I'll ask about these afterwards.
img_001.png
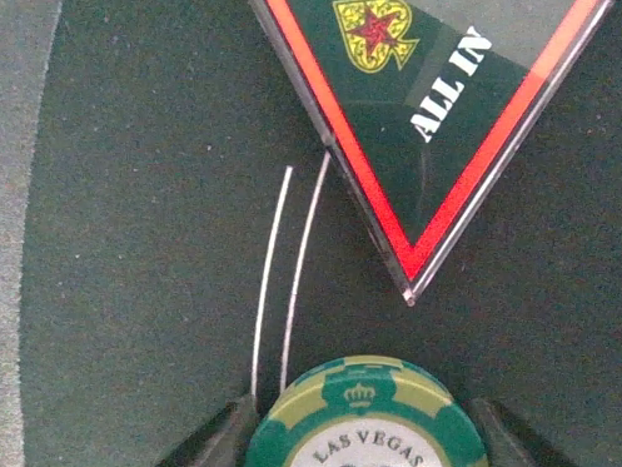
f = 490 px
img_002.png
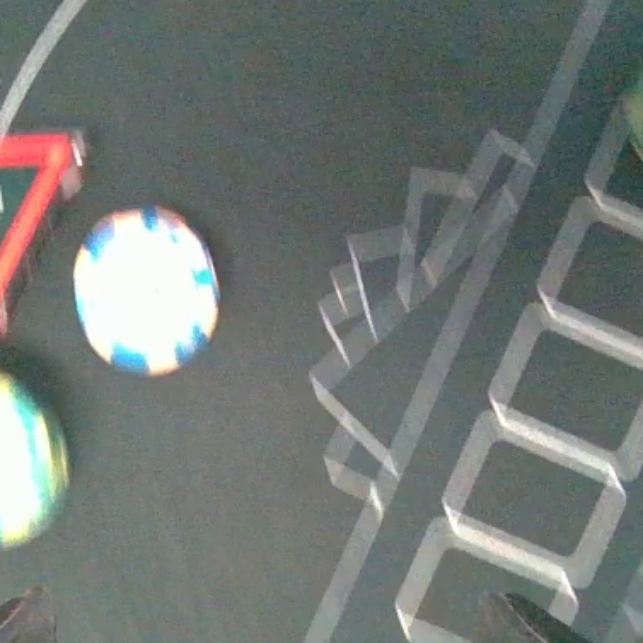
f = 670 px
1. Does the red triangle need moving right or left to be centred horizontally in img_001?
left
